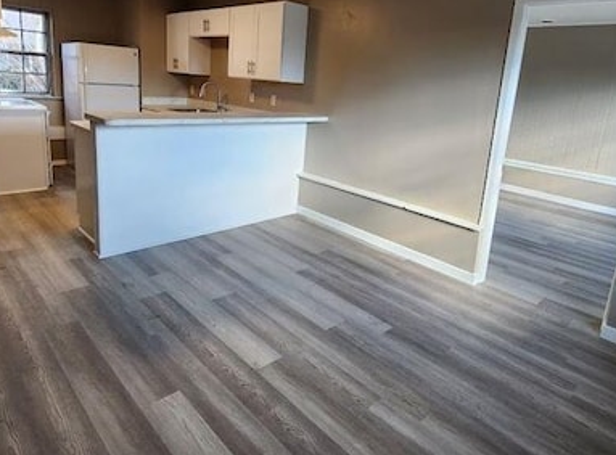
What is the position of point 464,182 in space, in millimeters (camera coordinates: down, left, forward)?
(-344, -1145, 3187)

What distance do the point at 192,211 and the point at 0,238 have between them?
1413 mm

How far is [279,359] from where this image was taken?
7.56 feet

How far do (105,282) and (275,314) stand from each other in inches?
45.3

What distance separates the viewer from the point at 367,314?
2.77 m

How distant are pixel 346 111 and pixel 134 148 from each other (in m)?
1.81

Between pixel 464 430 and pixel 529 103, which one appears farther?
pixel 529 103

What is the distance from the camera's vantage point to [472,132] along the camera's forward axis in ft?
10.1

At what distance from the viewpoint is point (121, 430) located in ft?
6.03

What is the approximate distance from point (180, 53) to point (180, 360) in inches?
166

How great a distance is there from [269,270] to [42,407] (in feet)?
5.29

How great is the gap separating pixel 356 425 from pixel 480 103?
7.29 ft

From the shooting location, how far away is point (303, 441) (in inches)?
72.9

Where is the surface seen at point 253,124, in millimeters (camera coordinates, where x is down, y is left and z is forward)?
(-919, 476, 3795)

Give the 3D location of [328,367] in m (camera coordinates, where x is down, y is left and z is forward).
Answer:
(0.68, -0.11, 2.28)

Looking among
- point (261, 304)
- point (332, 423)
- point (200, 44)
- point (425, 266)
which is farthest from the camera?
point (200, 44)

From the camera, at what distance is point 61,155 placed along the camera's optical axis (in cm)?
592

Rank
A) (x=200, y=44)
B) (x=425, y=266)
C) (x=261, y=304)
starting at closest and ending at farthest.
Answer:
(x=261, y=304)
(x=425, y=266)
(x=200, y=44)

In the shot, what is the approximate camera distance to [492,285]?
10.7ft

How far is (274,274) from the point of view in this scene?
319 cm

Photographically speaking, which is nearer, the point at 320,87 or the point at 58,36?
the point at 320,87

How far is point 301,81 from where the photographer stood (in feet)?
13.6

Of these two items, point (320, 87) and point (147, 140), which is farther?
point (320, 87)
